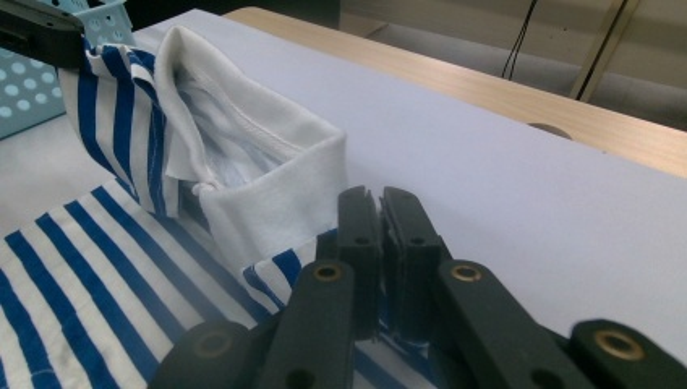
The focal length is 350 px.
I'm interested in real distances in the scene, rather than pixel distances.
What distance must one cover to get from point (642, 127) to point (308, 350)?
1.322ft

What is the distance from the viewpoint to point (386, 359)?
174 mm

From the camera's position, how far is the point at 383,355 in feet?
0.573

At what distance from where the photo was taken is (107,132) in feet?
0.647

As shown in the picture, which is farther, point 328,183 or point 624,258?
point 624,258

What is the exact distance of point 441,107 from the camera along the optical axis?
328 mm

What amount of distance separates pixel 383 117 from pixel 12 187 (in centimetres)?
31.6

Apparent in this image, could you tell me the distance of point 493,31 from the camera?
49.57 inches

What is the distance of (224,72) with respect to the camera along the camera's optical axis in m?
0.163

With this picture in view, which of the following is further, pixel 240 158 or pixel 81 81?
pixel 81 81

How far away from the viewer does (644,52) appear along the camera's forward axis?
3.463 ft

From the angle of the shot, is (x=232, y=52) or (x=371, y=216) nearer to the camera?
(x=371, y=216)

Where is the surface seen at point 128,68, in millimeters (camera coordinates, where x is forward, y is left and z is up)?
(178, 109, 63)

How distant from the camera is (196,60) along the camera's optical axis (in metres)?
0.167

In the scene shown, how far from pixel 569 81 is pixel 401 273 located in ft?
5.404

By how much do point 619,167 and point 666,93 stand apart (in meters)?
1.350

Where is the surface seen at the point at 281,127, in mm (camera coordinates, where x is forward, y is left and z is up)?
(150, 26, 28)
